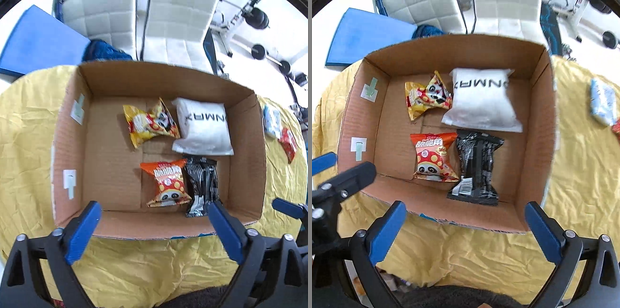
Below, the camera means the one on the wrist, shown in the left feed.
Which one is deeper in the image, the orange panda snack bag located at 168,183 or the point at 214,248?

the point at 214,248

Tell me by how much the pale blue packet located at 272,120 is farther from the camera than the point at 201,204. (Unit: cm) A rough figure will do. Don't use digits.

six centimetres

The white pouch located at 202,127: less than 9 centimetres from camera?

no

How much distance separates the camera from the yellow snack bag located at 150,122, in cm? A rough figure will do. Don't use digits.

twenty-four centimetres

